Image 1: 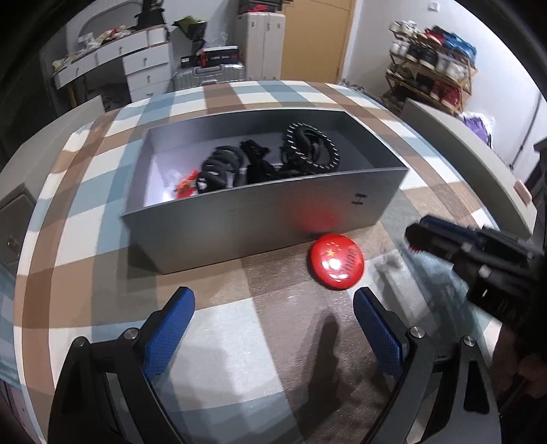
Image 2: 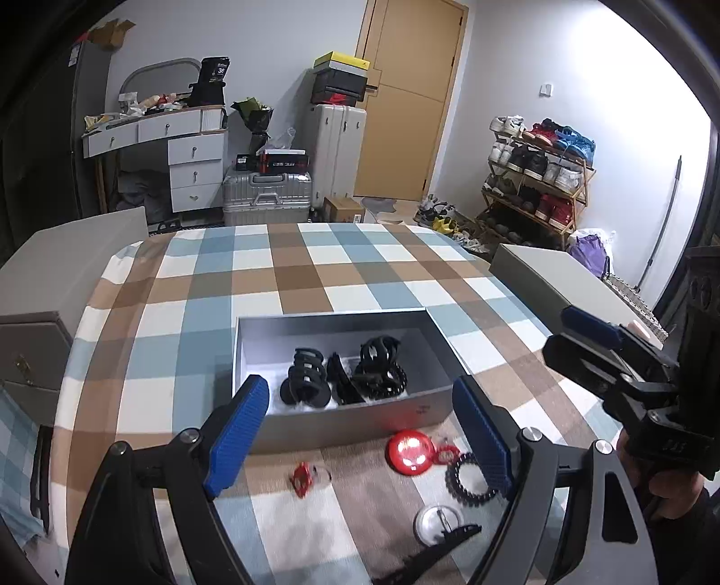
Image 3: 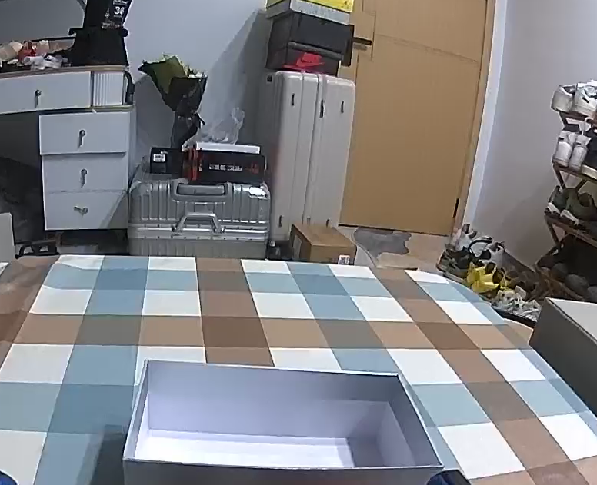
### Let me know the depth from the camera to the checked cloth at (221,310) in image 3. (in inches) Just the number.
20.5

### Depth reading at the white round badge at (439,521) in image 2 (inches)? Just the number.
6.4

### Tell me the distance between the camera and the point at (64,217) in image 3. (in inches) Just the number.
65.9

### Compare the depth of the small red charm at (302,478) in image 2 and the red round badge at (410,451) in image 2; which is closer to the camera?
small red charm

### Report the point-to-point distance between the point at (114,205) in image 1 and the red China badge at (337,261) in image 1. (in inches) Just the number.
8.3

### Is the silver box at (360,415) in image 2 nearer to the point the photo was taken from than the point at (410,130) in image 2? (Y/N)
Y

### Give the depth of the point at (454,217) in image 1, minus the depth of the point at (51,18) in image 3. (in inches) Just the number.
-59.8

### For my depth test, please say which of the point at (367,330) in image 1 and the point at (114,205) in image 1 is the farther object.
point at (114,205) in image 1

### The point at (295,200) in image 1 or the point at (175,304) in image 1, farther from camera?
point at (295,200) in image 1

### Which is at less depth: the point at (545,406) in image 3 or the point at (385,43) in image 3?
point at (545,406) in image 3

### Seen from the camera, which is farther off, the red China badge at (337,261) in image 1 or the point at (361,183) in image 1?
red China badge at (337,261) in image 1

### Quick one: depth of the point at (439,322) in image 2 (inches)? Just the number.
14.4

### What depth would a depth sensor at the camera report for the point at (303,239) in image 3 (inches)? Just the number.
66.6

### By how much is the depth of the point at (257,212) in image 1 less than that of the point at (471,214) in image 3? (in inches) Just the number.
98.8

